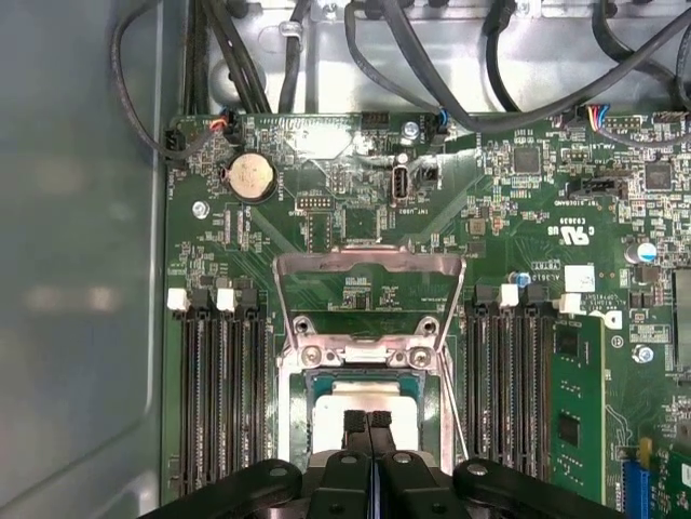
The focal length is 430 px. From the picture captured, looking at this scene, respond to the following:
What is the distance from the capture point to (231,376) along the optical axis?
0.187 m

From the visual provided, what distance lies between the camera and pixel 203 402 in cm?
18.8

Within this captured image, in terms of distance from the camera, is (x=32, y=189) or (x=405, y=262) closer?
(x=32, y=189)

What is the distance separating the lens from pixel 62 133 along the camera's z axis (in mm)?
127

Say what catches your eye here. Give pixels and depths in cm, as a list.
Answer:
- cpu cover [367, 260]: 18.7 cm
- coin battery [249, 174]: 18.7 cm

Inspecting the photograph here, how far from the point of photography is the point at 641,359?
0.183 m

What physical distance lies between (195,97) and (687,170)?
0.230 m

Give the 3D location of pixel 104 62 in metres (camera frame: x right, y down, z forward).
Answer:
(-0.084, -0.071, 0.149)

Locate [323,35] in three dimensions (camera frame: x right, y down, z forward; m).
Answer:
(-0.010, -0.113, 0.211)

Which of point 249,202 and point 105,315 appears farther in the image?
point 249,202

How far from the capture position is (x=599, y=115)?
17.1 cm

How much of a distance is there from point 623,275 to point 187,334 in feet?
0.634

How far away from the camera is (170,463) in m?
0.186

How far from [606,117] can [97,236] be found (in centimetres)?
21.5

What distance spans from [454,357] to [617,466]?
8.4 cm

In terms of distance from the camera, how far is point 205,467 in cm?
18.5

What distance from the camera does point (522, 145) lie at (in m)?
0.191
